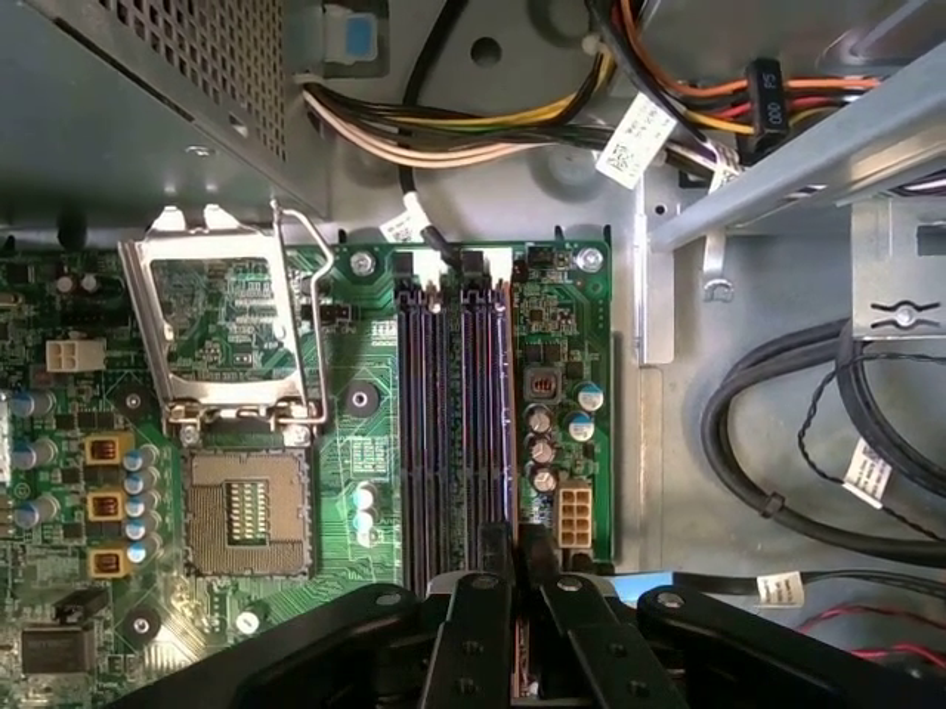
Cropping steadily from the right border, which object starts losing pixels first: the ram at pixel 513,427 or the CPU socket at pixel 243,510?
The ram.
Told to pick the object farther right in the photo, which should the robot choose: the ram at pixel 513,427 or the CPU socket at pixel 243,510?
The ram.
